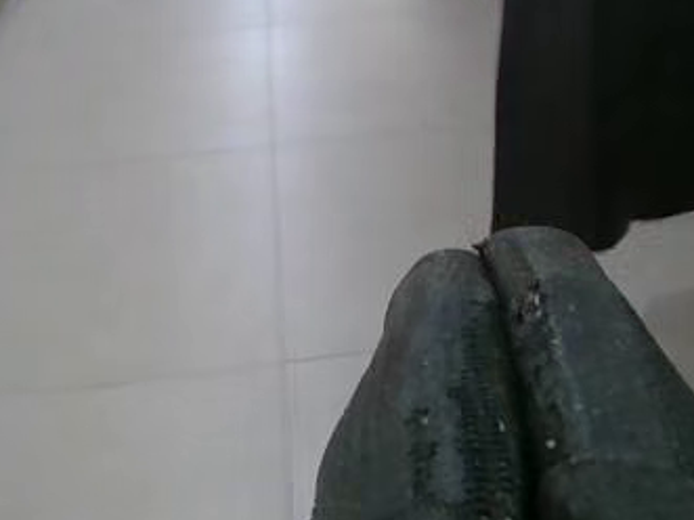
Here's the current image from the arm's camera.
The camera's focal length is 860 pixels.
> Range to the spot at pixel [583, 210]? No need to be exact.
865 millimetres
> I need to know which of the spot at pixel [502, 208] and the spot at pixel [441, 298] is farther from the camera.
The spot at pixel [502, 208]
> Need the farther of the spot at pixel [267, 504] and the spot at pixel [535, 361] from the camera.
The spot at pixel [267, 504]
